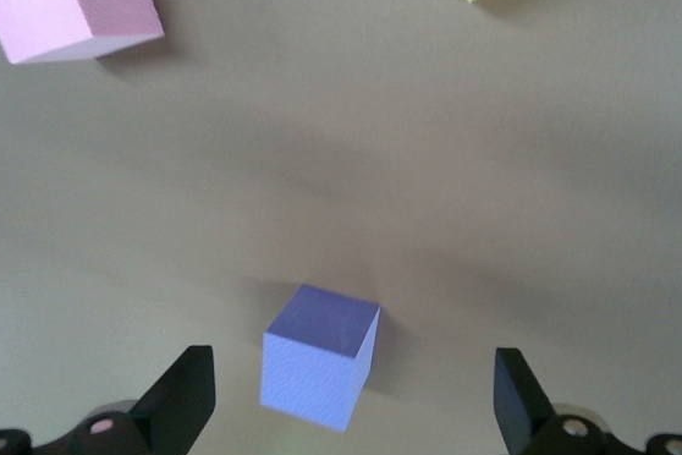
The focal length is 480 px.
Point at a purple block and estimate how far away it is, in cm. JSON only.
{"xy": [319, 343], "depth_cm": 29.0}
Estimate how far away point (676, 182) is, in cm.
26.4
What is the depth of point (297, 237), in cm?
33.0
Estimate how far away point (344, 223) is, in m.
0.318
